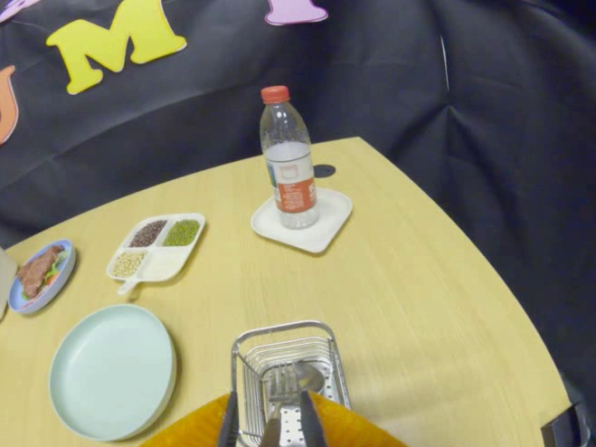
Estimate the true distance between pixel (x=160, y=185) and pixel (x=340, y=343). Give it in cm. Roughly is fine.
About 62 cm apart.

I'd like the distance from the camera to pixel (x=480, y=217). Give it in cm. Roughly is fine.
80 cm.

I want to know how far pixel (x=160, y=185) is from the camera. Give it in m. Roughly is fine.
About 0.68 m.

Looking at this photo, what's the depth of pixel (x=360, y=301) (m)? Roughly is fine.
Roughly 0.31 m from the viewpoint.

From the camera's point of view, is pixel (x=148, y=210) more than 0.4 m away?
yes

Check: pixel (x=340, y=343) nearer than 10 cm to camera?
no

